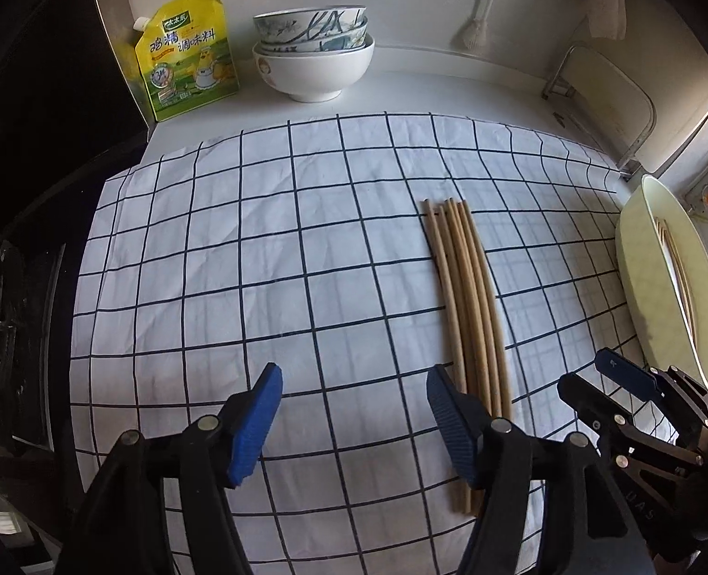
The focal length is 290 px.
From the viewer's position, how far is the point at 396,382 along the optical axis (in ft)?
0.558

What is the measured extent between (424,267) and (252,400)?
151mm

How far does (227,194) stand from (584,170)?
0.431 meters

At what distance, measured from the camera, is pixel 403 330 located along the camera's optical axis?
18.3 cm

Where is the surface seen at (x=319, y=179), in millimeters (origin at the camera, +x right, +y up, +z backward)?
(-29, 91, -228)

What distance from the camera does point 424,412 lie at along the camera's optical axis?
0.163 meters

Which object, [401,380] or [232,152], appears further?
[232,152]

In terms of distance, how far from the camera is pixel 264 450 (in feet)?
0.488

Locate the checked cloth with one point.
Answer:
(272, 272)

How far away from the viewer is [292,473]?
0.144 meters

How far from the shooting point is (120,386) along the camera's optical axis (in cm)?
15.1

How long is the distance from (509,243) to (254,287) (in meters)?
0.210

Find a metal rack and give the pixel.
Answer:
[601, 101]

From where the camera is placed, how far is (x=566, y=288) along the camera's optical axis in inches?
8.11

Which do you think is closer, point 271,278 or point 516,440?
point 516,440

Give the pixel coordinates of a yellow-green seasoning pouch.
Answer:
[186,55]

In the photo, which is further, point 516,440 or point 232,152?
point 232,152

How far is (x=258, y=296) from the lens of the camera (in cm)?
18.8

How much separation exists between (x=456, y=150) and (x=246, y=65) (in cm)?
29.5

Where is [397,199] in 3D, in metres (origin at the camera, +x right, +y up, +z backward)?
(0.036, 0.072, -0.225)
